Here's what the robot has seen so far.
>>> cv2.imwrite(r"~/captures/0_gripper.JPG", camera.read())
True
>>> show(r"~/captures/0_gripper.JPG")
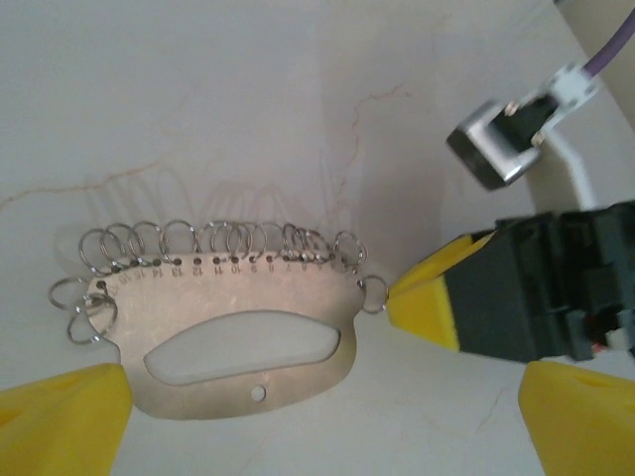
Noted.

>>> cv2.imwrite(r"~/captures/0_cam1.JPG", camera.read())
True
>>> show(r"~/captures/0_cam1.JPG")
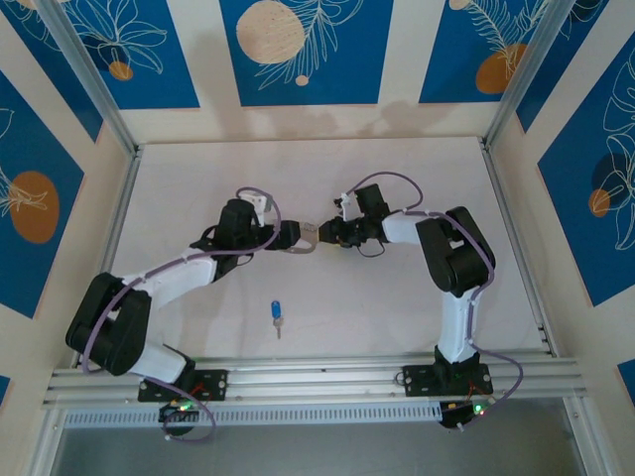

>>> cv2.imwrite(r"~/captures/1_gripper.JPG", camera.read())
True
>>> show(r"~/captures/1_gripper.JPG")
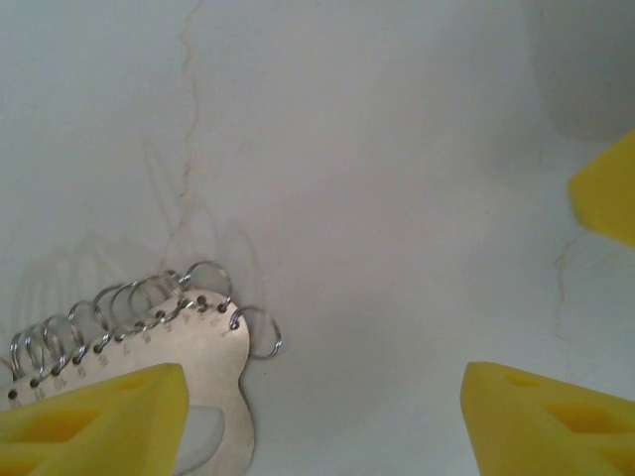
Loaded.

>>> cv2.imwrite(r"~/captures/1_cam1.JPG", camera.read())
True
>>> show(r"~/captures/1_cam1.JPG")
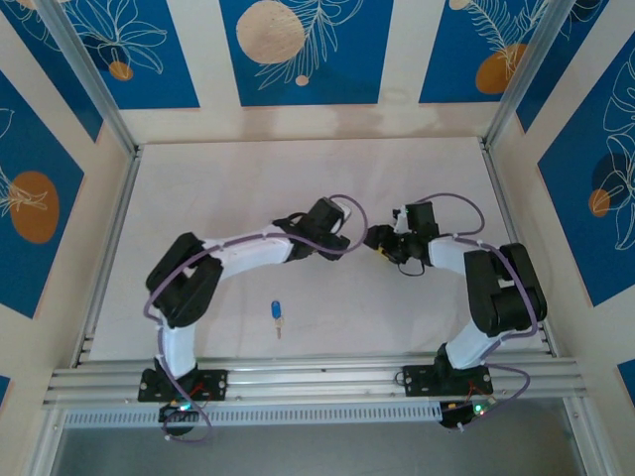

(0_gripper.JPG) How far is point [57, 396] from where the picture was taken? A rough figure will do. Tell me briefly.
The z-distance from the camera to point [57, 396] is 75 millimetres.
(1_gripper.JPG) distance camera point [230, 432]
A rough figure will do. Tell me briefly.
The distance between the lens and point [230, 432] is 152 millimetres.
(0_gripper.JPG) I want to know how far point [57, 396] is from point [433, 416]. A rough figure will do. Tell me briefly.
Point [57, 396] and point [433, 416] sit about 211 millimetres from each other.
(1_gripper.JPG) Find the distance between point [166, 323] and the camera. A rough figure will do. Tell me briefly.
Looking through the camera, point [166, 323] is about 161 millimetres away.
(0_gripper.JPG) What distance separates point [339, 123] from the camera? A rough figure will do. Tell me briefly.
The camera depth at point [339, 123] is 293 millimetres.
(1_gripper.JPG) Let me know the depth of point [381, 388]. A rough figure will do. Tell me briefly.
Point [381, 388] sits 151 millimetres from the camera.
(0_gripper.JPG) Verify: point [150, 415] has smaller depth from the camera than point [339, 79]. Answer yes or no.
yes
